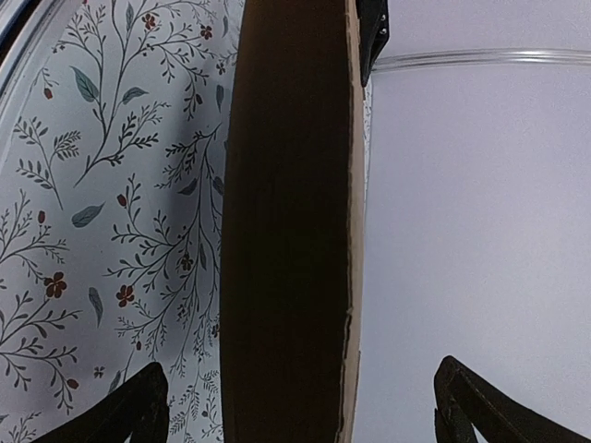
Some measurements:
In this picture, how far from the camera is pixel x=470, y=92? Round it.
28 in
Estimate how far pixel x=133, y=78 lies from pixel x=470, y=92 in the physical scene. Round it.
31 in
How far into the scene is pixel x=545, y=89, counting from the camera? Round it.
24 in
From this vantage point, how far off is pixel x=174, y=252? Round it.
11 in
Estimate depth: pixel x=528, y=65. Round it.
25 in
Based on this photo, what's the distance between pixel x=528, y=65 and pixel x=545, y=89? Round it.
4 in
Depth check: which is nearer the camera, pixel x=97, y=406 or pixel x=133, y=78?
Pixel x=97, y=406
